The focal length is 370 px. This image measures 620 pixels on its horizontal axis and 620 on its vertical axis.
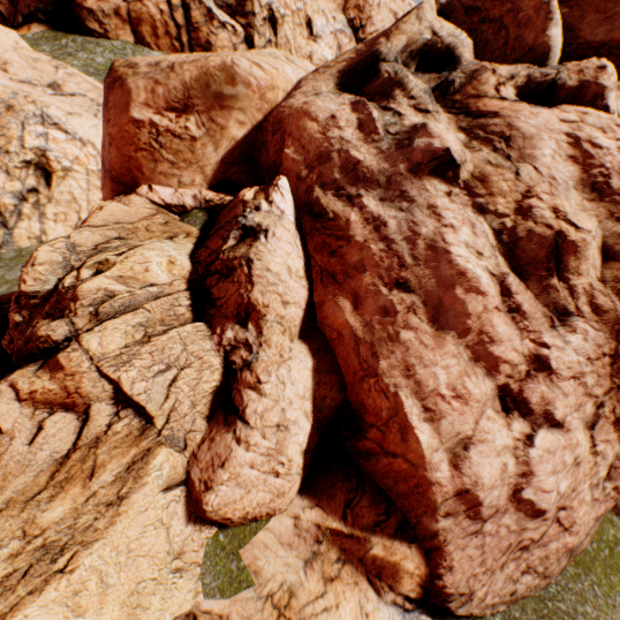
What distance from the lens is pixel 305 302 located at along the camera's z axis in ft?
20.4

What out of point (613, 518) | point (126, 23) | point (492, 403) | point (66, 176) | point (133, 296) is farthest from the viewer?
point (126, 23)

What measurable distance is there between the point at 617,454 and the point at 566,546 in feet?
5.02

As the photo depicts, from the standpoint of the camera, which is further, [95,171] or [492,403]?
[95,171]

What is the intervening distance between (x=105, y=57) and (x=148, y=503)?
56.1m

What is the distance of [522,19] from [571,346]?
707cm

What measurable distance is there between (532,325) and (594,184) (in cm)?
255

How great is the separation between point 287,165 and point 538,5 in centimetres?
630

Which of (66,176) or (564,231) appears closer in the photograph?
(564,231)

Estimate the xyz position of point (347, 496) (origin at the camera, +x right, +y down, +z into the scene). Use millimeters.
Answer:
(552, 2736, 5642)

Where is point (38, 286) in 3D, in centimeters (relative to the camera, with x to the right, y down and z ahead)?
(-428, -39, 580)

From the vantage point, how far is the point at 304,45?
187ft

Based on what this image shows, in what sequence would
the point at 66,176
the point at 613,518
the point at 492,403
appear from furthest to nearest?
the point at 66,176
the point at 613,518
the point at 492,403

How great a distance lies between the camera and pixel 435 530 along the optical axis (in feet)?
16.6

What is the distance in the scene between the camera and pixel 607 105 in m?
6.59

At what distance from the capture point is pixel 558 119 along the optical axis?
603cm

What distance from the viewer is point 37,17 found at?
154ft

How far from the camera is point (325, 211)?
20.2ft

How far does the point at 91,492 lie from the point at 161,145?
5972 millimetres

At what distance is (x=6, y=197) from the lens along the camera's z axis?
55.6 ft

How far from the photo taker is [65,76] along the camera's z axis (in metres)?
30.4

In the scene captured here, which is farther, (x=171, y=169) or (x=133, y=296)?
(x=171, y=169)

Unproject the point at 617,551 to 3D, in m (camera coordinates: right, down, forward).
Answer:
(4.84, 3.79, 6.07)
